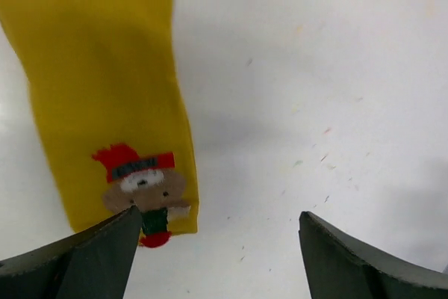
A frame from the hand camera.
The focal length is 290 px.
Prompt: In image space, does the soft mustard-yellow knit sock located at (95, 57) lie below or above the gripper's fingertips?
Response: above

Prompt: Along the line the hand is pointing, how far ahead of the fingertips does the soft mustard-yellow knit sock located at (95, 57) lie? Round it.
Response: approximately 0.06m

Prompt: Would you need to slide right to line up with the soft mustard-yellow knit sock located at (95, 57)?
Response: no

